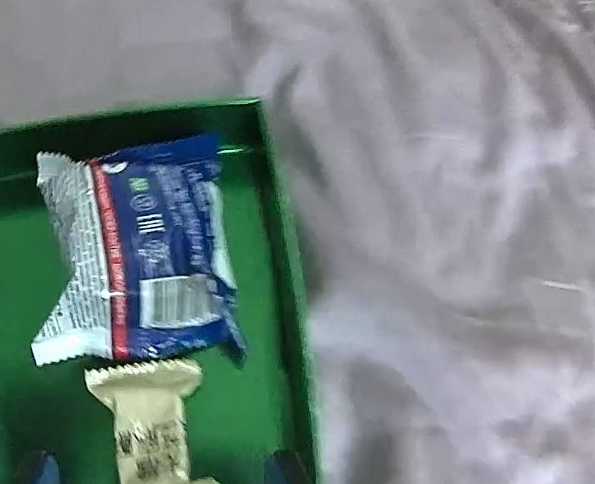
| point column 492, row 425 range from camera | 0.169 m |
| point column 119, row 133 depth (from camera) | 0.194 m |
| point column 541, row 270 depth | 0.208 m |
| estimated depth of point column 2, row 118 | 0.202 m |
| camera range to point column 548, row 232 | 0.218 m |
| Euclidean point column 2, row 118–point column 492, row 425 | 0.243 m |
